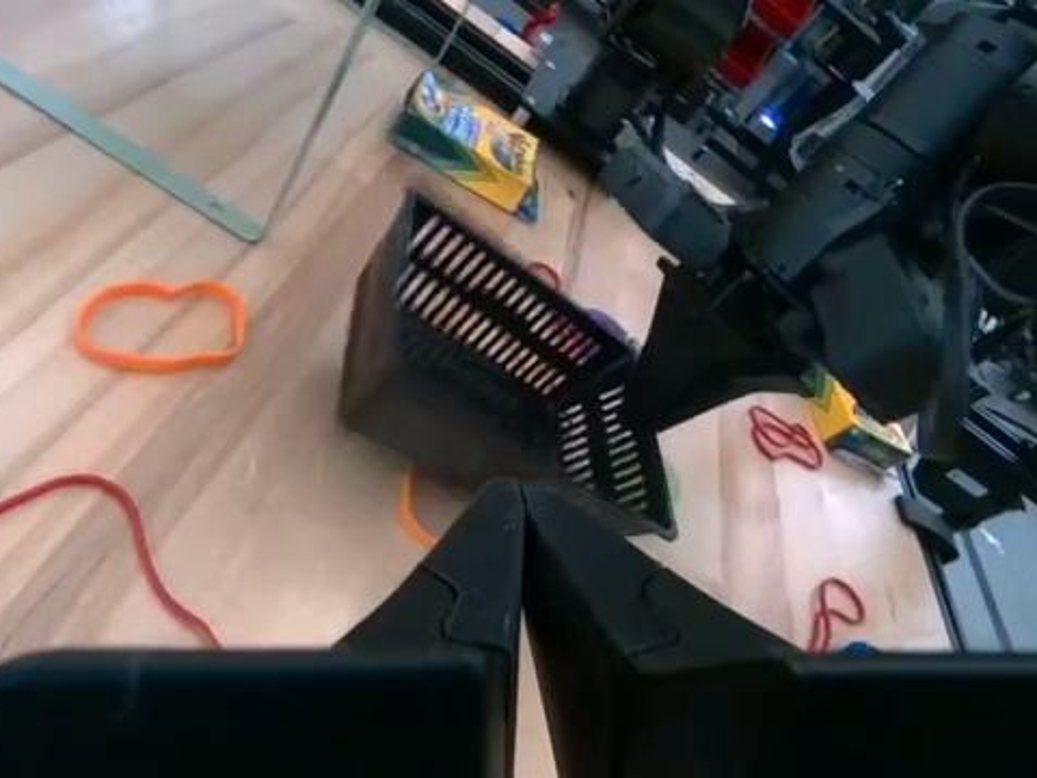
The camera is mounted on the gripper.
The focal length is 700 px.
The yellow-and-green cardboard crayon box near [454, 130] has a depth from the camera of 46 cm.
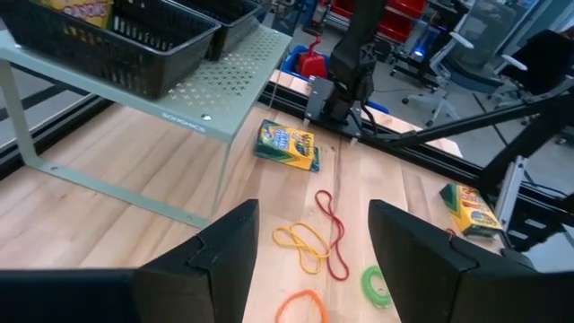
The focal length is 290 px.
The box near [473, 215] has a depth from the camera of 51 cm.
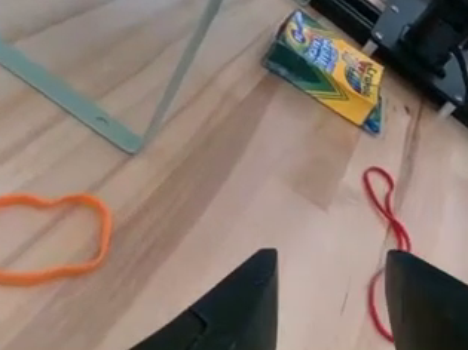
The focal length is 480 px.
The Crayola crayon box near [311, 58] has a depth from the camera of 39 cm.
